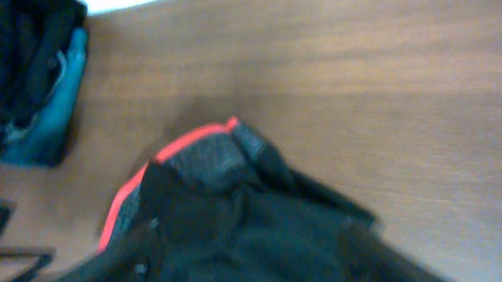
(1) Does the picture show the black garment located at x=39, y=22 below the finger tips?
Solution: no
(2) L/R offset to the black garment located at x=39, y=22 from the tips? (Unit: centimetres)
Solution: left: 29.7 centimetres
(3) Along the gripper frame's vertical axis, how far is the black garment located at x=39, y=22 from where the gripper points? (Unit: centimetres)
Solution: up: 7.5 centimetres
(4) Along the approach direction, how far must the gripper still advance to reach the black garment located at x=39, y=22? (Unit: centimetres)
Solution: about 31.8 centimetres
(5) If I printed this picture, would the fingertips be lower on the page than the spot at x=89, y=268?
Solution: no
